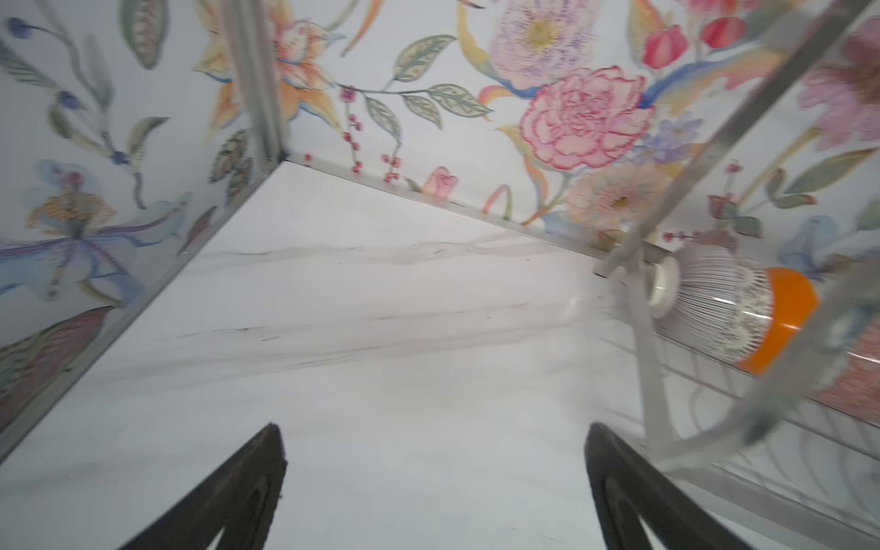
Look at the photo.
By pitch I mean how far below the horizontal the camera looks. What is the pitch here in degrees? 50
